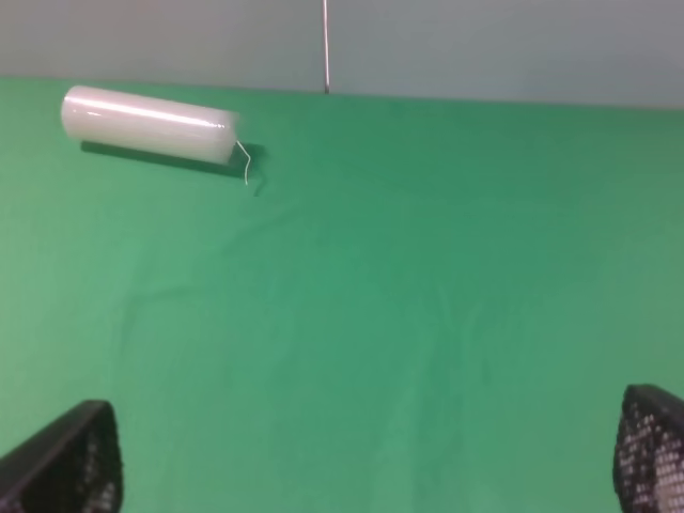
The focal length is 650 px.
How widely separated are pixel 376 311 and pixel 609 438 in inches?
7.02

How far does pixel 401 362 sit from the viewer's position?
1.507ft

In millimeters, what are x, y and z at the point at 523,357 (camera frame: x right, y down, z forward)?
(129, 71, 467)

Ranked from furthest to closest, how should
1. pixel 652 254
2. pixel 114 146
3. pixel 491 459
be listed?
pixel 114 146 → pixel 652 254 → pixel 491 459

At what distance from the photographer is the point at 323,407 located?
0.43 meters

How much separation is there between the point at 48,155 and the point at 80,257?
0.466 feet

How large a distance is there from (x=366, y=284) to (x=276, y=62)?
290 millimetres

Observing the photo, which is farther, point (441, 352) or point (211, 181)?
point (211, 181)

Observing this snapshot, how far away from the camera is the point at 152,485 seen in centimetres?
39.0

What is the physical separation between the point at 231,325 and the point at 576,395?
24.7 centimetres

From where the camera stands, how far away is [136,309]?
1.583ft

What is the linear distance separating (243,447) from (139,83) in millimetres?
444

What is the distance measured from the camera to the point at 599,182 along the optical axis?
0.61 meters

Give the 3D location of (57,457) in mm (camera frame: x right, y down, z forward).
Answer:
(-39, 27, 90)

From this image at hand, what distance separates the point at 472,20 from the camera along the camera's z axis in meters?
0.64

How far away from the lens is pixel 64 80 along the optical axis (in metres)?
0.69

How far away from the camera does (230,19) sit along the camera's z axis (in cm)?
64.3

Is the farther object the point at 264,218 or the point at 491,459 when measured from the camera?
the point at 264,218

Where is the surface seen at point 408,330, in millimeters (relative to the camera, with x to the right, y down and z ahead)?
(48, 54, 480)

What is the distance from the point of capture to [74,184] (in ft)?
1.89

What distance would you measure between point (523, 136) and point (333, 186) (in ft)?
0.68

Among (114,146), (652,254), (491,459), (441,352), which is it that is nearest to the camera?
(491,459)

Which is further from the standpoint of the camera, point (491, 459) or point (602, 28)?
point (602, 28)
